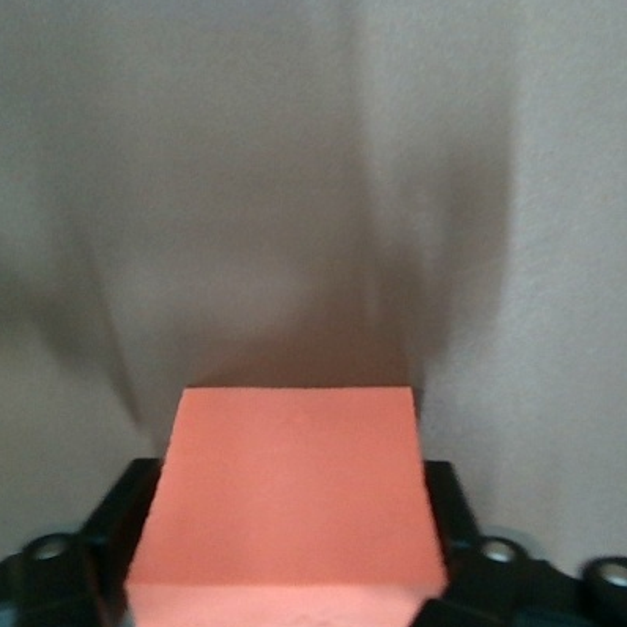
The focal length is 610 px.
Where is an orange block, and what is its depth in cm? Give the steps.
Pixel: (287, 508)
Opposite edges: (147, 517), (434, 517)
Span in pixels = 434 - 147 = 287 px
Actual span ≈ 6.0 cm
Depth = focal length · actual span / span in pixels = 610 · 6.0 / 287 = 12.8 cm
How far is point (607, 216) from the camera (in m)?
0.14
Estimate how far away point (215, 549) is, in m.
0.12
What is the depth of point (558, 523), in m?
0.19
